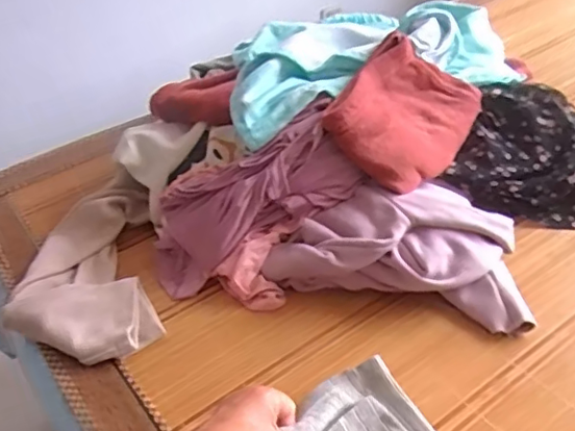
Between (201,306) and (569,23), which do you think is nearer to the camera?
(201,306)

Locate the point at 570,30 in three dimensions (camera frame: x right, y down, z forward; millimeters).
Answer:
(604, -395, 1306)

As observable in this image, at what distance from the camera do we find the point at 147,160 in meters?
0.856

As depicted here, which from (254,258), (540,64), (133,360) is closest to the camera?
(133,360)

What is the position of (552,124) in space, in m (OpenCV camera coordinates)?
(0.370, -0.127, 0.854)

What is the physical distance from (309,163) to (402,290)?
18.9 cm

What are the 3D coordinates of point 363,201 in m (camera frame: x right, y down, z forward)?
(0.091, -0.017, 0.735)

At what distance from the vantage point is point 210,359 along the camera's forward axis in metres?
0.653

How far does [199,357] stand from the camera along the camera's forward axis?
2.161ft

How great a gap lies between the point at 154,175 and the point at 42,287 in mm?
209

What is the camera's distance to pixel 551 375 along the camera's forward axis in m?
0.603

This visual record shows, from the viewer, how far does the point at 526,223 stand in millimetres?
796

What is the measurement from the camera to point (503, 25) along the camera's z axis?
1.329m

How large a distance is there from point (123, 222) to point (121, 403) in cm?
29.2

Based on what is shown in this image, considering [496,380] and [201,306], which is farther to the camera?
[201,306]

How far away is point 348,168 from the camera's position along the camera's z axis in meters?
0.752

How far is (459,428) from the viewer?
0.564m

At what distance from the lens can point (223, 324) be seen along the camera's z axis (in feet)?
2.287

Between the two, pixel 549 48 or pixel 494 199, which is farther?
pixel 549 48

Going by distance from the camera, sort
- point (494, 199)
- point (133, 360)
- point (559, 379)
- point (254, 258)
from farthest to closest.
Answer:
point (494, 199)
point (254, 258)
point (133, 360)
point (559, 379)

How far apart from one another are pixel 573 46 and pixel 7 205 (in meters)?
1.113

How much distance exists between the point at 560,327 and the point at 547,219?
197 millimetres

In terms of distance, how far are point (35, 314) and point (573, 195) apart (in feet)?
2.267
